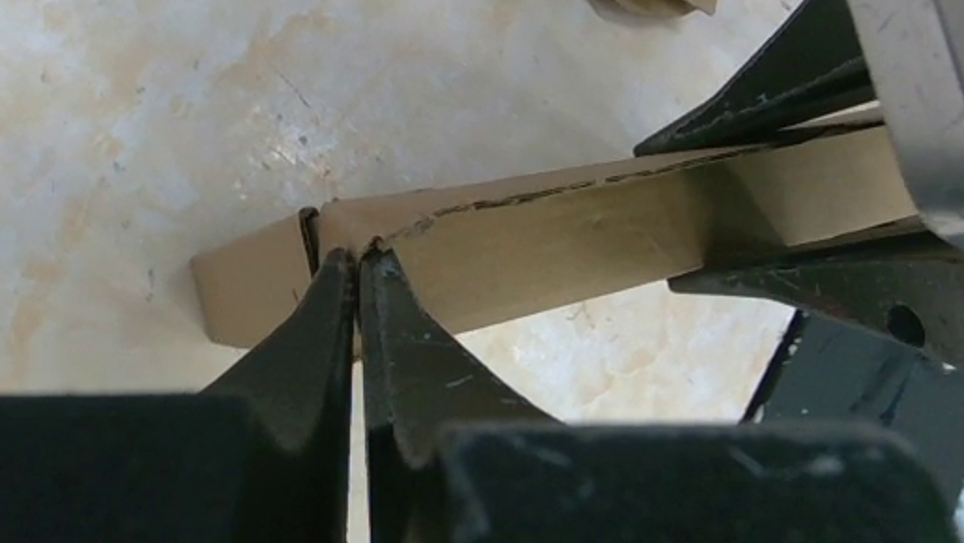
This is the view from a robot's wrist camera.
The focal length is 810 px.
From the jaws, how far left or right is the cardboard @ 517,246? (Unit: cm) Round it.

Roughly 3 cm to the right for the cardboard @ 517,246.

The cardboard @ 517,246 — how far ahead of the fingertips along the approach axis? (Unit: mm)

Roughly 14 mm ahead of the tips.

